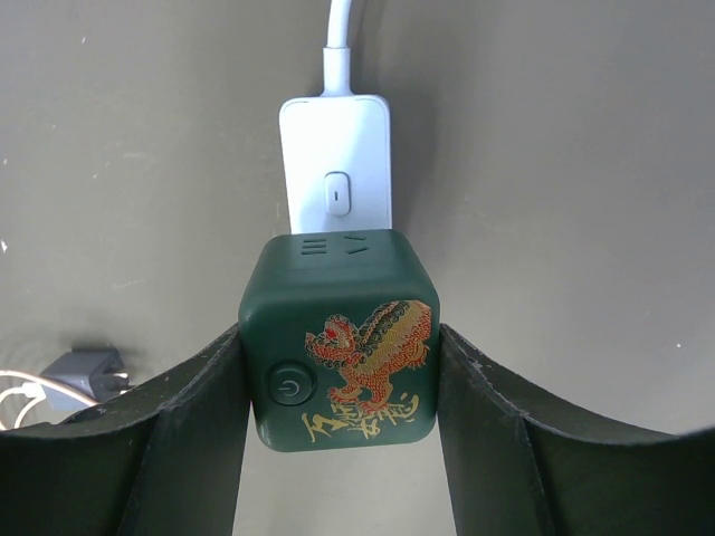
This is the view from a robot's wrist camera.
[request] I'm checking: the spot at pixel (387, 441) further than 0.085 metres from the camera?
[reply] yes
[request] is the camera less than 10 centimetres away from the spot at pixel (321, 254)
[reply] no
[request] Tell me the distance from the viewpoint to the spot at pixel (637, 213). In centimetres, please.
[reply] Around 19.8 centimetres.
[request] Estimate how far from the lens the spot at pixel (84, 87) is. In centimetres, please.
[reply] The spot at pixel (84, 87) sits about 20.1 centimetres away.
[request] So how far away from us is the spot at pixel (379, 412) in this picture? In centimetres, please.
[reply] That's 13.0 centimetres.
